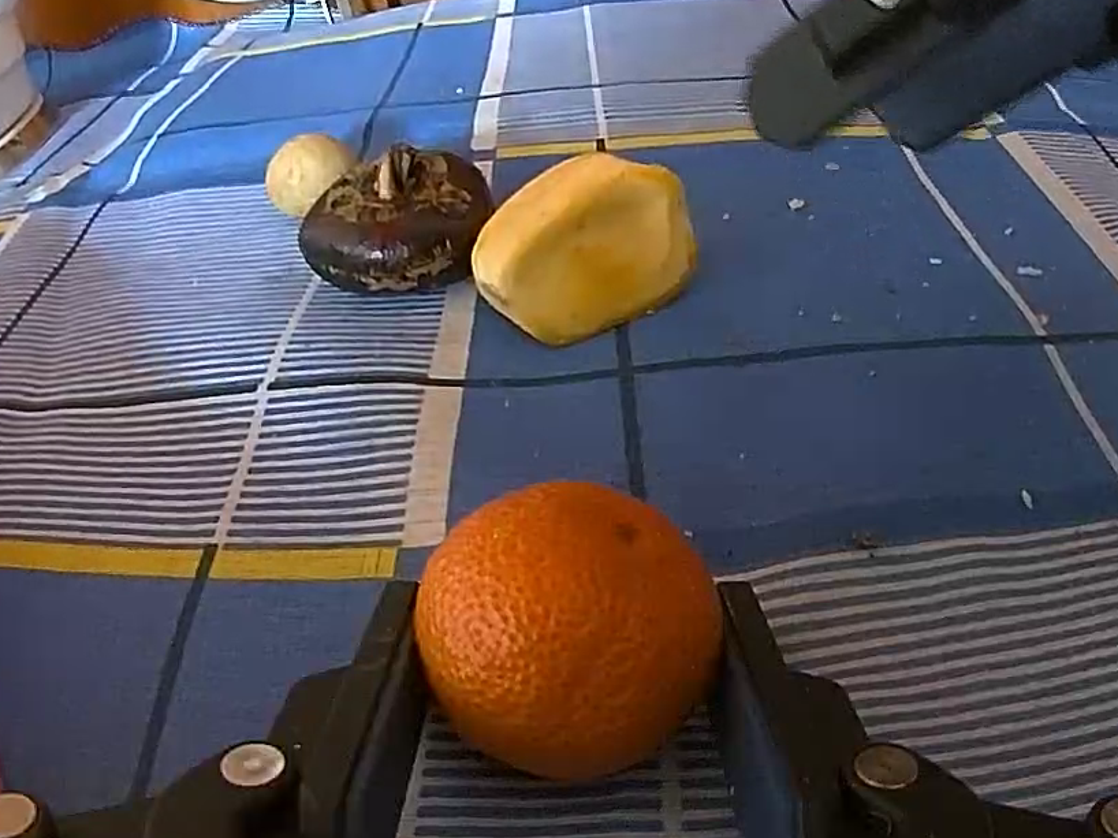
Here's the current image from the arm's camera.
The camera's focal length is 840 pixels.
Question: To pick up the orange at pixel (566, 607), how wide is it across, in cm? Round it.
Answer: 4cm.

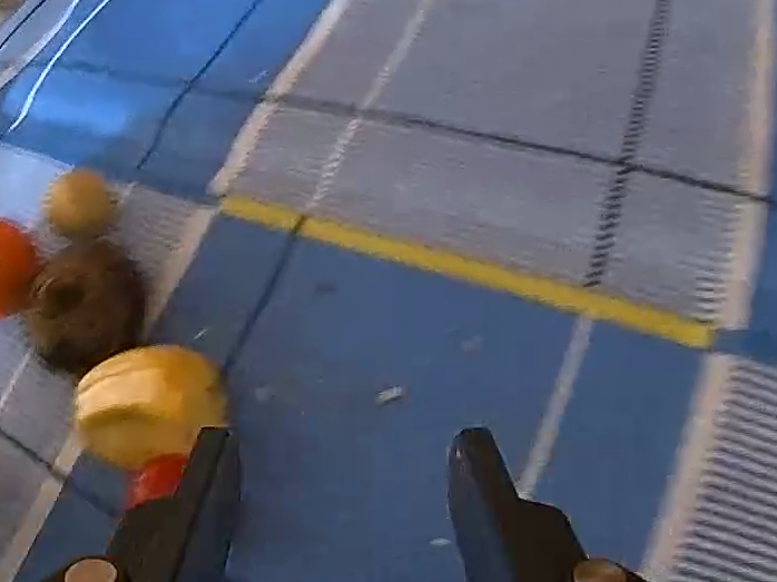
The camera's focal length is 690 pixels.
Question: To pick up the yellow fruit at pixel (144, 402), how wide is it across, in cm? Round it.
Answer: 3cm.

